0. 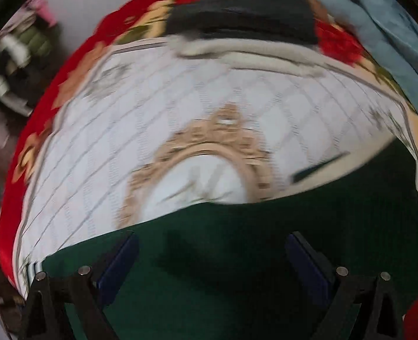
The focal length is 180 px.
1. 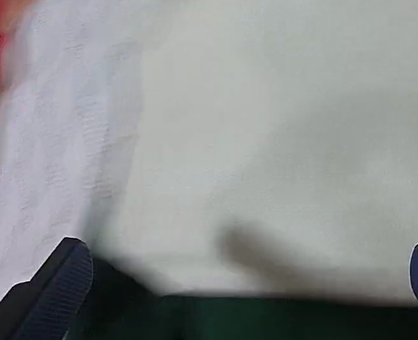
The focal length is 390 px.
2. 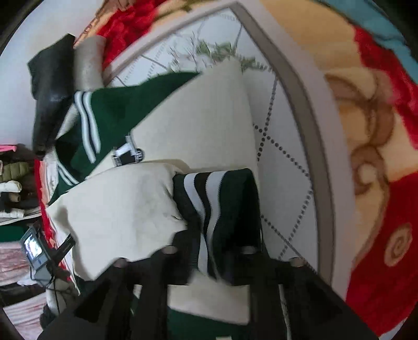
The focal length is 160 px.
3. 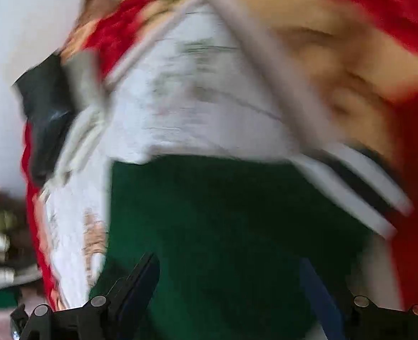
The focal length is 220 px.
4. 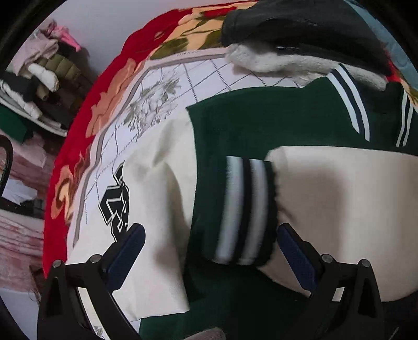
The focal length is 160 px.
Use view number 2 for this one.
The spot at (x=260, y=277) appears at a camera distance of 6.0 centimetres.
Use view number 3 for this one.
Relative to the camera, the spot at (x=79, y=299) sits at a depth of 39.6 centimetres.
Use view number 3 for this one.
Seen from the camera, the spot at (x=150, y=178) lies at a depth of 25.3 centimetres.
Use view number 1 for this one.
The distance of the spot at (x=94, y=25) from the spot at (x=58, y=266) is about 29.7 centimetres.
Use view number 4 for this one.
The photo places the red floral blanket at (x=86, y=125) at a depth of 35.5 centimetres.
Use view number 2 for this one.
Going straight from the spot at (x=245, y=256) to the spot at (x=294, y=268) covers 2.7 centimetres.
